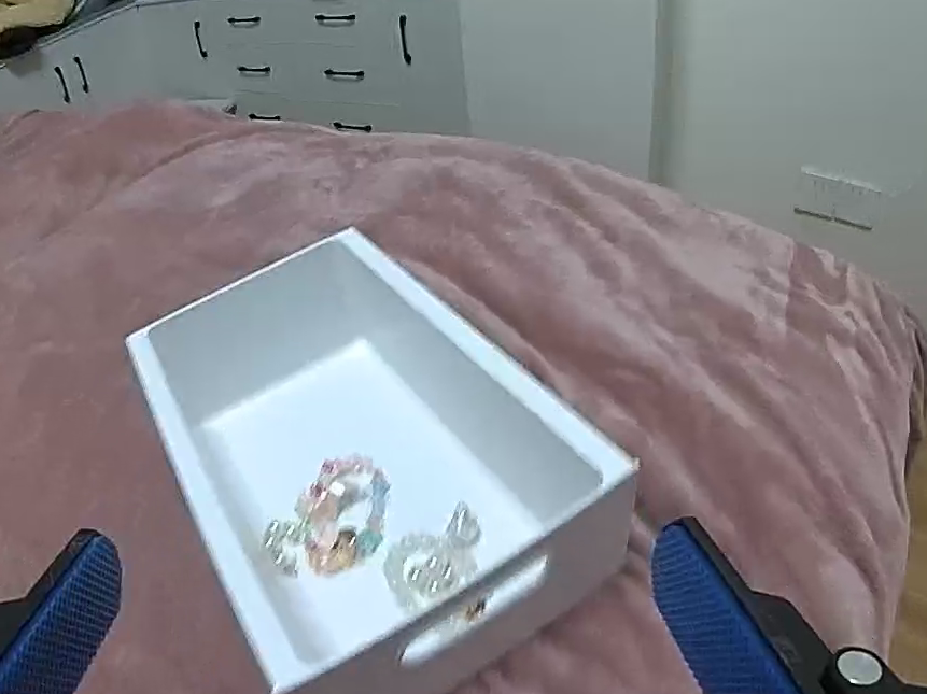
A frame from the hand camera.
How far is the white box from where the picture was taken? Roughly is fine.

about 21 inches

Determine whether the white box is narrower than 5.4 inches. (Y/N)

N

